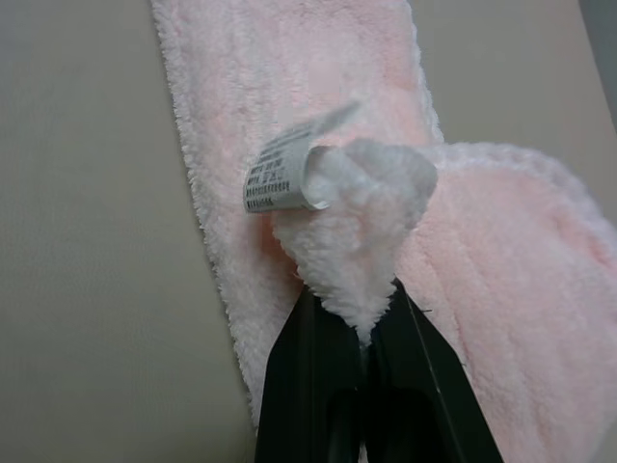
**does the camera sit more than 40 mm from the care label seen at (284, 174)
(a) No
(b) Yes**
b

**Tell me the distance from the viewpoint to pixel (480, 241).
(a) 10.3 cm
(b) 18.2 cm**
a

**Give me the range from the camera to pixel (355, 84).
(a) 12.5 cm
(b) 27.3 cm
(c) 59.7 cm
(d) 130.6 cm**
a

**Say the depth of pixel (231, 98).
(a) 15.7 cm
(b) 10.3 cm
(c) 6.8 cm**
b

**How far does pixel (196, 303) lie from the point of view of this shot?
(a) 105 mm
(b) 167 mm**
a

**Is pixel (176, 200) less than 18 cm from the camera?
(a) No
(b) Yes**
b

